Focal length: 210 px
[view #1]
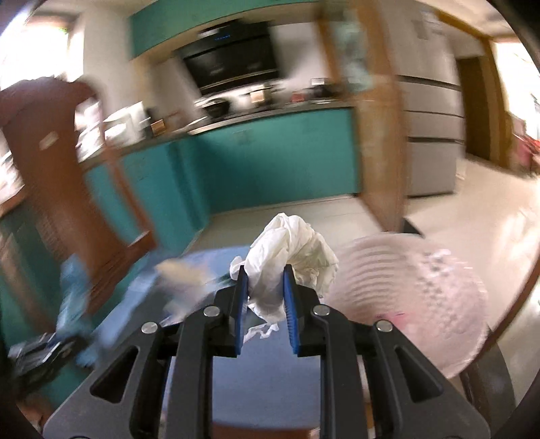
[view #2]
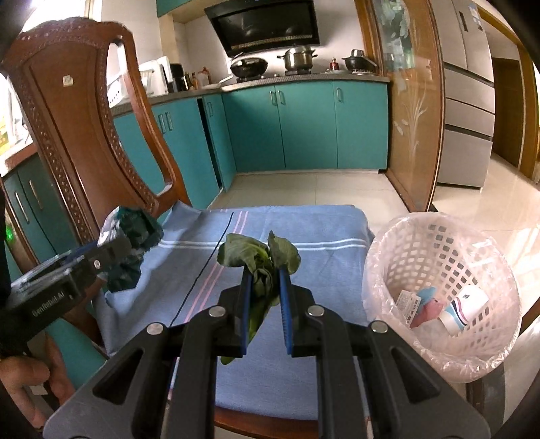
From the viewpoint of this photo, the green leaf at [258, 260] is 0.12 m away.
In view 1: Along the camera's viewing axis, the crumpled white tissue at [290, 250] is 0.12 m out.
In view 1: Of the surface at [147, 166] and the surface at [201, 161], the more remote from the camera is the surface at [201, 161].
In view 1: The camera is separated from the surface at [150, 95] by 1.59 m.
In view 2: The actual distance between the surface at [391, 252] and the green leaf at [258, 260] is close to 0.25 m.
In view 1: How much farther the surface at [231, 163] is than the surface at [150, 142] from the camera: 0.62 m.
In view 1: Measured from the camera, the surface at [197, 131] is 1.49 m away.
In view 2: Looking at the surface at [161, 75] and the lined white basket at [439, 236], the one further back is the surface at [161, 75].
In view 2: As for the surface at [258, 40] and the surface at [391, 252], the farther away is the surface at [258, 40].
